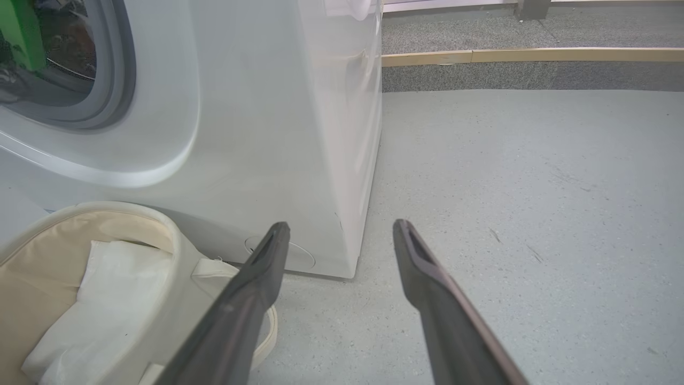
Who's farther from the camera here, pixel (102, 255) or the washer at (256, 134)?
Pixel (102, 255).
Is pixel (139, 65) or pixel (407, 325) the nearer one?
Pixel (139, 65).
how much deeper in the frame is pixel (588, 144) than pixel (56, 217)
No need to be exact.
0.25 metres.
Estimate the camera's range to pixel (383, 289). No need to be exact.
0.44 metres.
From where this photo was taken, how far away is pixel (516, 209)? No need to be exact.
0.53 metres.
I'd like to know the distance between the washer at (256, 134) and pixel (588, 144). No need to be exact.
0.79 metres.
